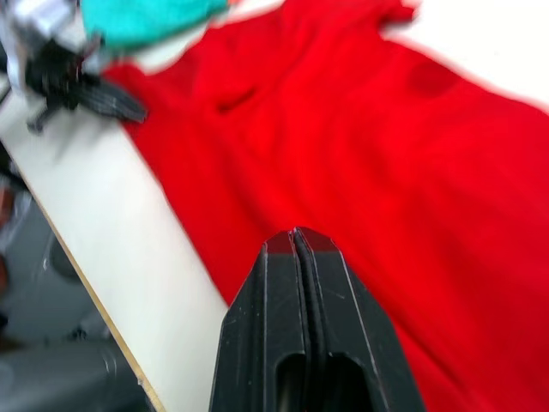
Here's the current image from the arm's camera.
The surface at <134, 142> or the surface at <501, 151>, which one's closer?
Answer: the surface at <501, 151>
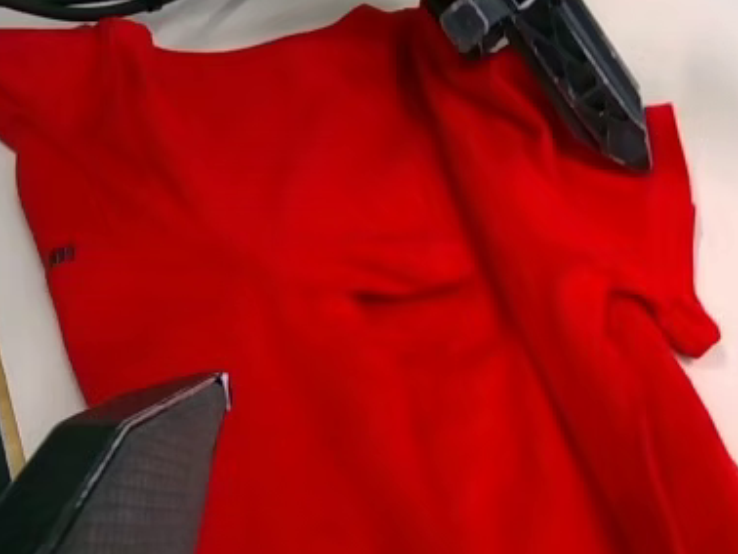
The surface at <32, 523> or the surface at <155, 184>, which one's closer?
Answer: the surface at <32, 523>
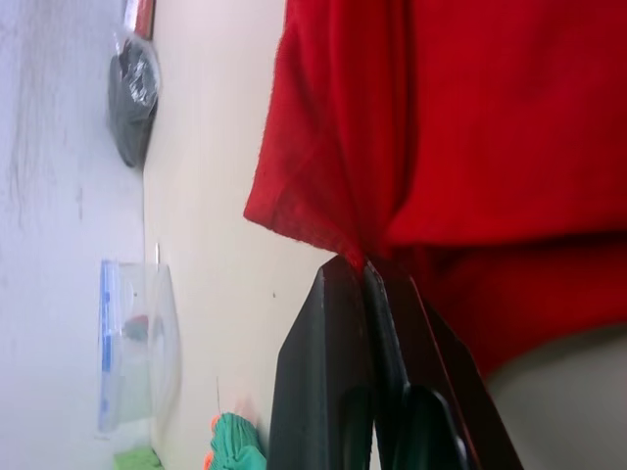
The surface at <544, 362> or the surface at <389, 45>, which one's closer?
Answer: the surface at <544, 362>
